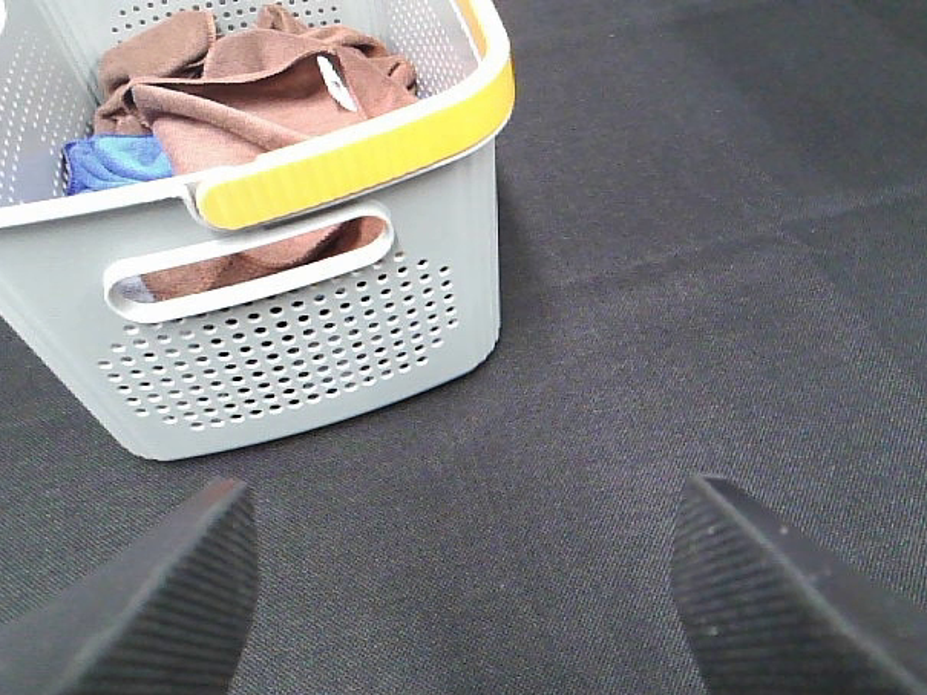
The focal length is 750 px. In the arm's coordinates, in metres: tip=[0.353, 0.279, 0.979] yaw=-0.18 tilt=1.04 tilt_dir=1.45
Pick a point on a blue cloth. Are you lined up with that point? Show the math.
Blue cloth: pixel (109, 158)
Where the gripper would land, going straight down: below the image
Gap right in the image ≈ -0.237 m
Gap up in the image ≈ 0.338 m
Image right, in the arm's axes = (cos(yaw), sin(yaw)) = (cos(-0.18), sin(-0.18)) = (0.984, -0.179)
Image up, in the arm's axes = (-sin(yaw), cos(yaw)) = (0.179, 0.984)
Move = gap right × image right + gap up × image up = -0.237 × (0.984, -0.179) + 0.338 × (0.179, 0.984) = (-0.173, 0.375) m
New position = tip + move = (0.353, 0.279) + (-0.173, 0.375) = (0.180, 0.654) m
Length of the move = √((-0.173)² + 0.375²) = 0.413 m
Lined up (within 0.02 m)? 0.413 ≥ 0.02, so no
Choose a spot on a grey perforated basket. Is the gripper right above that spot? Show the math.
Grey perforated basket: pixel (305, 343)
Where the gripper would land, going straight down: below the image
Gap right in the image ≈ -0.090 m
Gap up in the image ≈ 0.179 m
Image right, in the arm's axes = (cos(yaw), sin(yaw)) = (cos(-0.18), sin(-0.18)) = (0.984, -0.179)
Image up, in the arm's axes = (-sin(yaw), cos(yaw)) = (0.179, 0.984)
Move = gap right × image right + gap up × image up = -0.090 × (0.984, -0.179) + 0.179 × (0.179, 0.984) = (-0.057, 0.192) m
New position = tip + move = (0.353, 0.279) + (-0.057, 0.192) = (0.296, 0.471) m
Length of the move = √((-0.057)² + 0.192²) = 0.200 m
Lined up (within 0.02 m)? 0.200 ≥ 0.02, so no
